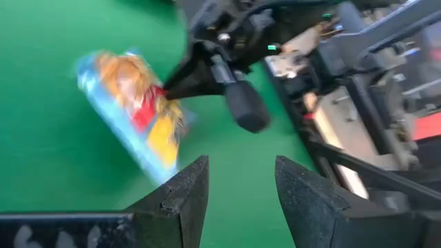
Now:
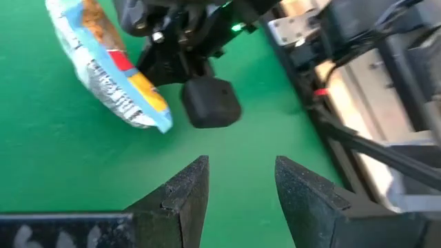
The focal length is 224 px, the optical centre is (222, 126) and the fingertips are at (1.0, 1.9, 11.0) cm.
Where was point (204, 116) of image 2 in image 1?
[242, 117]
